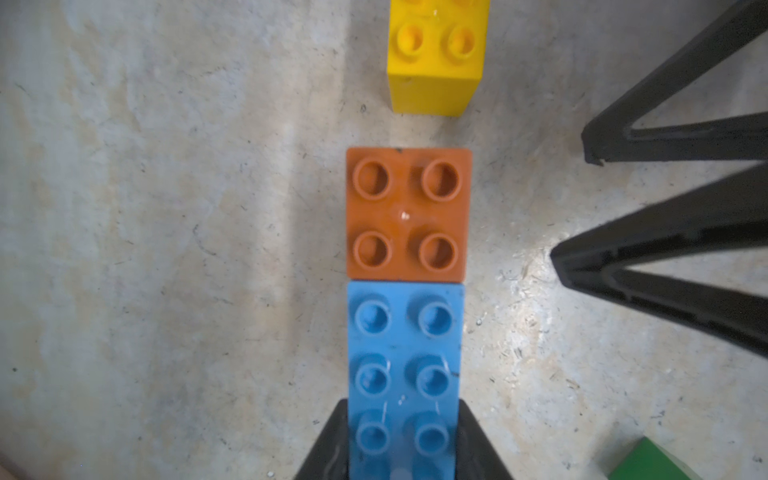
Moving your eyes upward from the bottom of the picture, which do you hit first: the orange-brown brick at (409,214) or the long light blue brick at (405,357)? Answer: The long light blue brick.
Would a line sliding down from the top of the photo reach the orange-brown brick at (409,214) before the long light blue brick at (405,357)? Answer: Yes.
